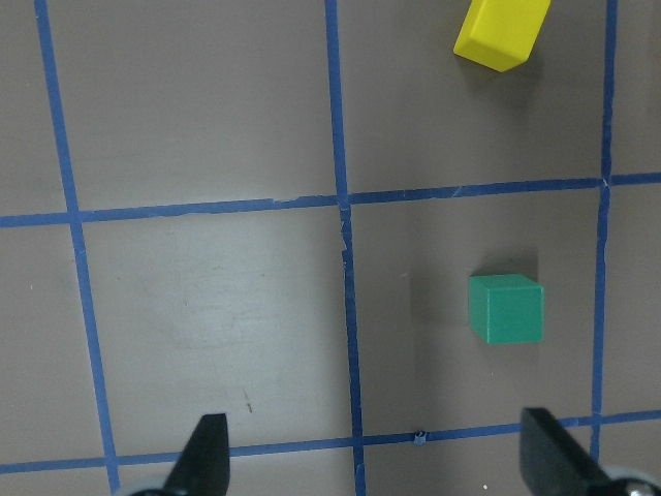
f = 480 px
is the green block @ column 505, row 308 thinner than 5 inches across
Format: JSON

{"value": true}

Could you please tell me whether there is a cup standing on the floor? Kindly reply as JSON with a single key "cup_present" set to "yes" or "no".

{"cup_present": "no"}

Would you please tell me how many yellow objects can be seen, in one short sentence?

There is one yellow object in view.

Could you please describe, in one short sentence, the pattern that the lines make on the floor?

The blue lines form a grid of large squares on the floor.

